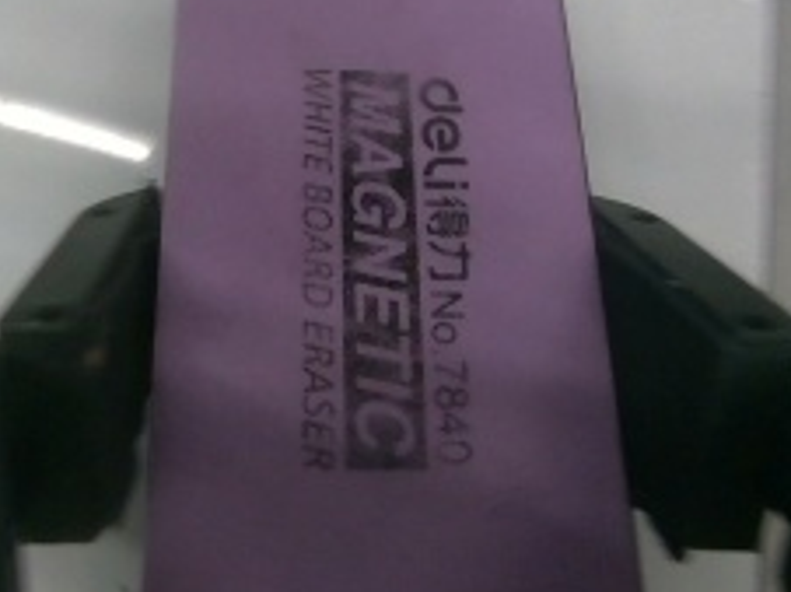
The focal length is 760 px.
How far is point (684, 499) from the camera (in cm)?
7.0
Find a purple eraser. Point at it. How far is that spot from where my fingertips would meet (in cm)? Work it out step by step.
Where the fingertips would meet: pixel (346, 254), depth ≈ 11.2 cm
Purple eraser: pixel (386, 488), depth ≈ 7.3 cm
Forward = object depth − fingertip depth = 7.3 − 11.2 = -3.9 cm
Right of the fingertips ≈ 0.1 cm
Down from the fingertips ≈ 2.0 cm
Distance = √(forward² + right² + down²) = √((-3.9)² + 0.1² + 2.0²) = 4.4 cm
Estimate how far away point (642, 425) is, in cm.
7.5
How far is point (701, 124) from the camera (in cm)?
12.8
